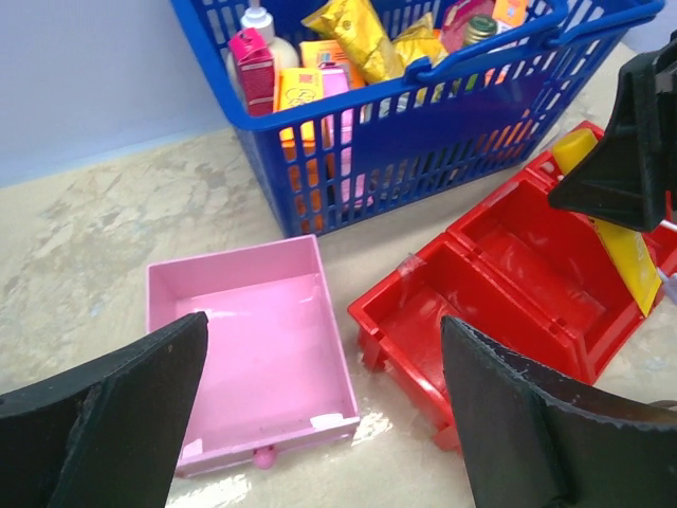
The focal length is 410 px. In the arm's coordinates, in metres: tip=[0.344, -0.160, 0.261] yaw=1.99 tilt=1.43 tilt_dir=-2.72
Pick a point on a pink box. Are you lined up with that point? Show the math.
Pink box: at (276, 394)
Going straight down, the gripper lands at: (329, 426)
Error right in the image ~ -0.049 m
Error up in the image ~ 0.040 m
Image right, in the arm's axes = (cos(yaw), sin(yaw)) = (cos(1.99), sin(1.99)) = (-0.407, 0.913)
Image up, in the arm's axes = (-sin(yaw), cos(yaw)) = (-0.913, -0.407)
Move = error right * image right + error up * image up = -0.049 * (-0.407, 0.913) + 0.040 * (-0.913, -0.407) = (-0.017, -0.061) m
Goal = tip + move = (0.344, -0.160) + (-0.017, -0.061) = (0.327, -0.221) m
Distance to move = sqrt((-0.017)**2 + (-0.061)**2) = 0.063 m
Lined up (within 0.02 m)? 0.063 >= 0.02, so no
